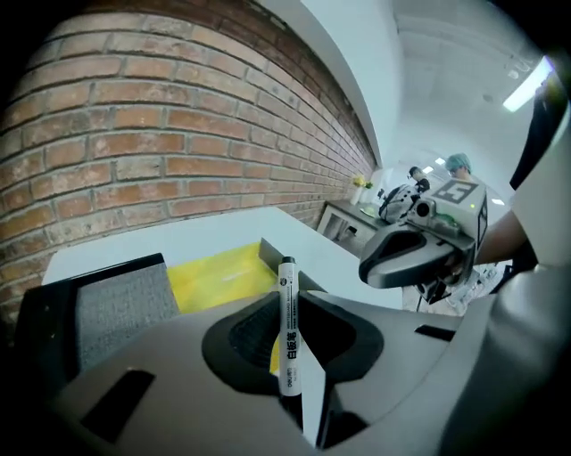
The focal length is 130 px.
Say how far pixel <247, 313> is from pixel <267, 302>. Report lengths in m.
0.020 m

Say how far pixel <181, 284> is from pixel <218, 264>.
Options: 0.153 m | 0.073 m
0.073 m

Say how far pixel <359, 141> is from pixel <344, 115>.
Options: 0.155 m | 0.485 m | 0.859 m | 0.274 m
0.485 m

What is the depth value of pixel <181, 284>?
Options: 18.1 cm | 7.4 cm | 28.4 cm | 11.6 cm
18.1 cm

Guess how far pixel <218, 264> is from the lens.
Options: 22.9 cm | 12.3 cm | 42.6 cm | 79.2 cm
22.9 cm

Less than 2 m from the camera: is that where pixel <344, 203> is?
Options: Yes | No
Yes

